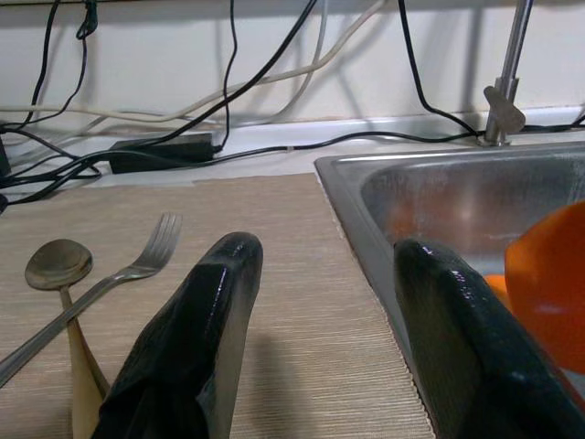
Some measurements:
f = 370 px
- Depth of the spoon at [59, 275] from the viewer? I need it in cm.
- Its depth is about 25.4 centimetres.
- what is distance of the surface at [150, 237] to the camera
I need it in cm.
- 30.7 centimetres.
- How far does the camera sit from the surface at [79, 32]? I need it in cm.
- Estimated at 41.6 centimetres.
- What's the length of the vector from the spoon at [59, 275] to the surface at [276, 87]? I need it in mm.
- I get 373 millimetres.
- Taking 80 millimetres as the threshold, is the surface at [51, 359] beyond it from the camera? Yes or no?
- yes
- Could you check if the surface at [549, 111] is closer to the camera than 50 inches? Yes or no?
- yes
